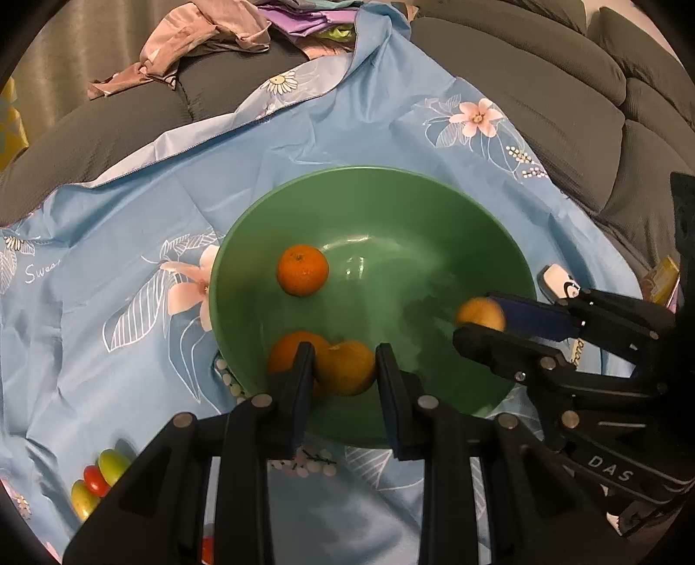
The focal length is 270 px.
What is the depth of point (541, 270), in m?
0.268
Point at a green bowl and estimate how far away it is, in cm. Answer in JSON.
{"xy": [408, 248], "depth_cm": 24.6}
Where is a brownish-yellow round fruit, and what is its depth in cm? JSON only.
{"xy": [346, 367], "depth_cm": 10.4}
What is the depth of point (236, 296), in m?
0.162
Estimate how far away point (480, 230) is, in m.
0.192
